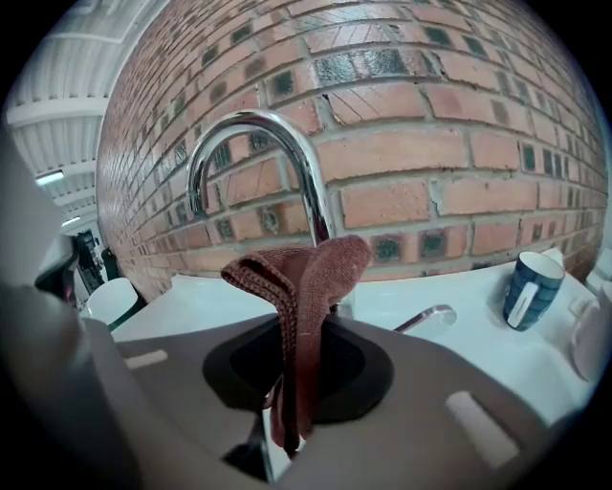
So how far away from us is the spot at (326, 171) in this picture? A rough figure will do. about 17cm
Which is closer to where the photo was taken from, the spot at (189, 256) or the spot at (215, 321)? the spot at (215, 321)
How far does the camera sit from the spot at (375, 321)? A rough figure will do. about 18cm
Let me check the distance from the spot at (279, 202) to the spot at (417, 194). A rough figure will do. about 18cm
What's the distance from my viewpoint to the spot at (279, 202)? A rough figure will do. about 20cm
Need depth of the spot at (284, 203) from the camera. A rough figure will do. about 20cm
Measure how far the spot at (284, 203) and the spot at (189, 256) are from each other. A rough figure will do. about 31cm
